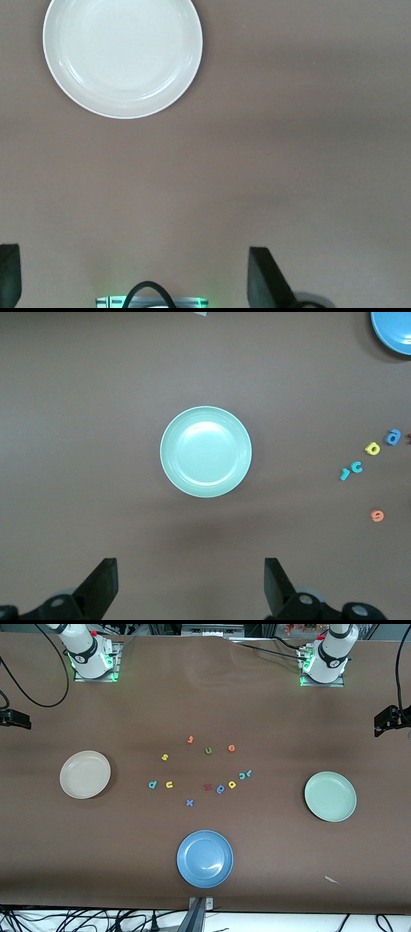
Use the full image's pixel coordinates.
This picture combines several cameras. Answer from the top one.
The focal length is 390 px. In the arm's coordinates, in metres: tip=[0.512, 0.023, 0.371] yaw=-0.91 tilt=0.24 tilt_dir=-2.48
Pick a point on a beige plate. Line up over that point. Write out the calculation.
Beige plate: at (121, 39)
Where the gripper would land: (152, 61)
Error right in the picture ≈ -0.039 m
Error up in the picture ≈ 0.029 m
Picture right, in the arm's axes = (cos(yaw), sin(yaw)) = (cos(-0.91), sin(-0.91)) = (0.614, -0.790)
Picture up, in the arm's axes = (-sin(yaw), cos(yaw)) = (0.790, 0.614)
Move = error right × picture right + error up × picture up = -0.039 × (0.614, -0.790) + 0.029 × (0.790, 0.614) = (-0.001, 0.049) m
New position = tip + move = (0.512, 0.023) + (-0.001, 0.049) = (0.511, 0.072) m
Distance to move = √((-0.001)² + 0.049²) = 0.049 m
Already lined up (within 0.02 m)? 0.049 ≥ 0.02, so no
